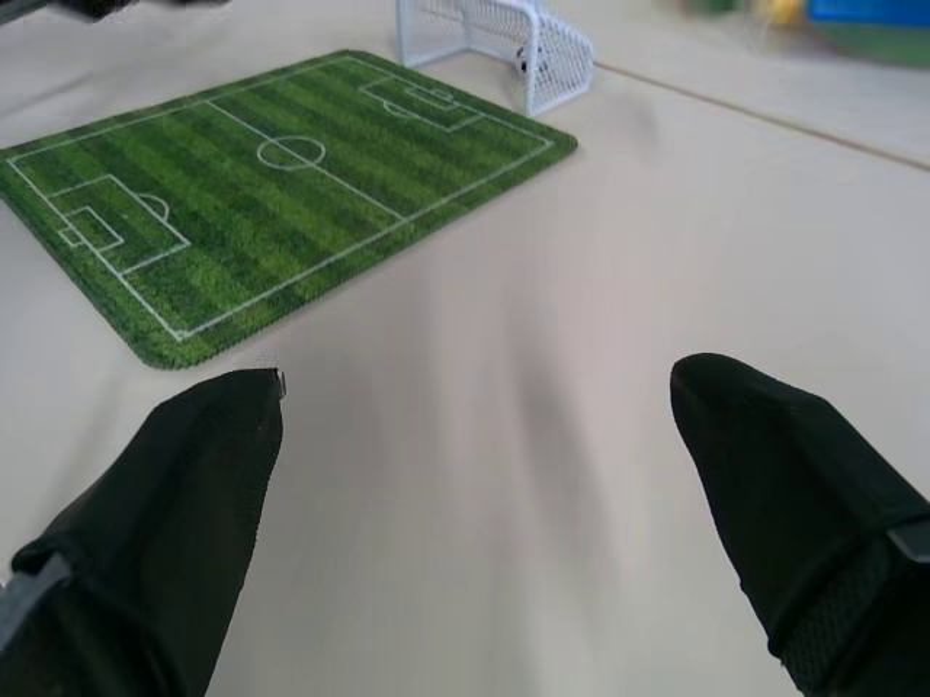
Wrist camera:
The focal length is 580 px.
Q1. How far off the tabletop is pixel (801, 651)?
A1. 62 millimeters

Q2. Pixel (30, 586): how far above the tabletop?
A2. 79 millimeters

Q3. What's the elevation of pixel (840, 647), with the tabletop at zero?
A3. 68 millimeters

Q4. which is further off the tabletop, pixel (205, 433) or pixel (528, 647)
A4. pixel (205, 433)

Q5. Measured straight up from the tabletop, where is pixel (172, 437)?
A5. 77 millimeters

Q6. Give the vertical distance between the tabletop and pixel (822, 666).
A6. 64 millimeters

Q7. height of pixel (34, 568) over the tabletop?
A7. 78 millimeters

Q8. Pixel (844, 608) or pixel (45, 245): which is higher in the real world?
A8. pixel (844, 608)

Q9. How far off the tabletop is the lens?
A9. 136 millimeters

